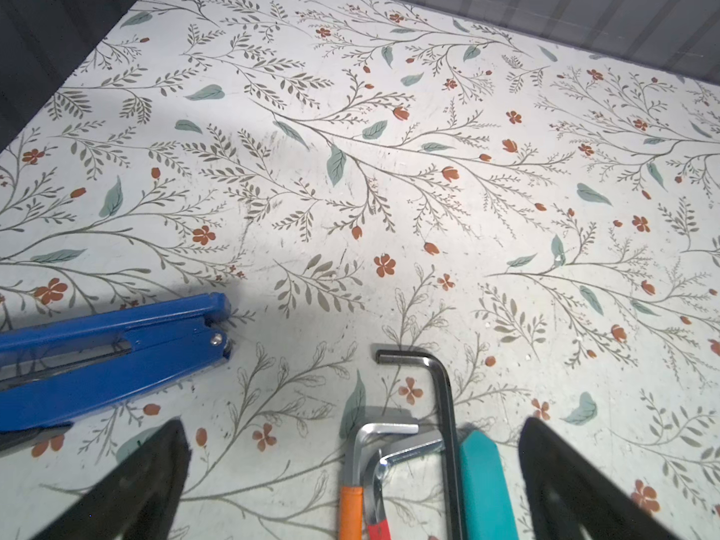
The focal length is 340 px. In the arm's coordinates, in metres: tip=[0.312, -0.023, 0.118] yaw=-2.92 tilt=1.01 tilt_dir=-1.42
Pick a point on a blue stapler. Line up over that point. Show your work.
Blue stapler: pixel (160, 340)
Going straight down, the gripper lands at: (326, 451)
Offset right in the image ≈ -0.090 m
Offset up in the image ≈ 0.047 m
Image right, in the arm's axes = (cos(yaw), sin(yaw)) = (cos(-2.92), sin(-2.92)) = (-0.976, -0.220)
Image up, in the arm's axes = (-sin(yaw), cos(yaw)) = (0.220, -0.976)
Move = offset right · image right + offset up · image up = -0.090 · (-0.976, -0.220) + 0.047 · (0.220, -0.976) = (0.098, -0.026) m
New position = tip + move = (0.312, -0.023) + (0.098, -0.026) = (0.410, -0.049) m
Distance to move = √(0.098² + (-0.026)²) = 0.101 m
Lined up to begin with (within 0.02 m)? 0.101 ≥ 0.02, so no
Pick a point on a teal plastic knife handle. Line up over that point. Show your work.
Teal plastic knife handle: pixel (482, 508)
Going straight down, the gripper lands at: (326, 451)
Offset right in the image ≈ 0.082 m
Offset up in the image ≈ -0.025 m
Image right, in the arm's axes = (cos(yaw), sin(yaw)) = (cos(-2.92), sin(-2.92)) = (-0.976, -0.220)
Image up, in the arm's axes = (-sin(yaw), cos(yaw)) = (0.220, -0.976)
Move = offset right · image right + offset up · image up = 0.082 · (-0.976, -0.220) + (-0.025) · (0.220, -0.976) = (-0.086, 0.006) m
New position = tip + move = (0.312, -0.023) + (-0.086, 0.006) = (0.226, -0.017) m
Distance to move = √((-0.086)² + 0.006²) = 0.086 m
Lined up to begin with (within 0.02 m)? 0.086 ≥ 0.02, so no
